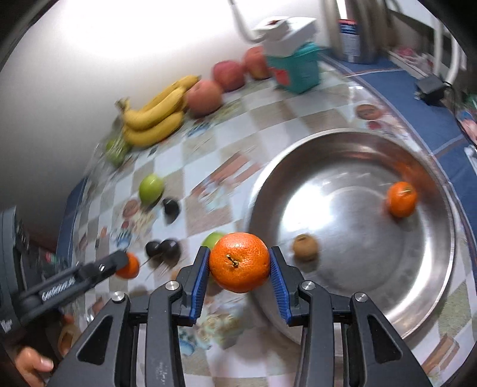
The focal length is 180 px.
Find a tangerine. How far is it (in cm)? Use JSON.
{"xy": [239, 260], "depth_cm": 10.1}
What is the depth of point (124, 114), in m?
0.337
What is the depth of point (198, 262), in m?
0.100
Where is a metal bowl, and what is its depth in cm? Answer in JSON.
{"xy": [325, 187], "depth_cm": 18.9}
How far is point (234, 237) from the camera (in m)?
0.113
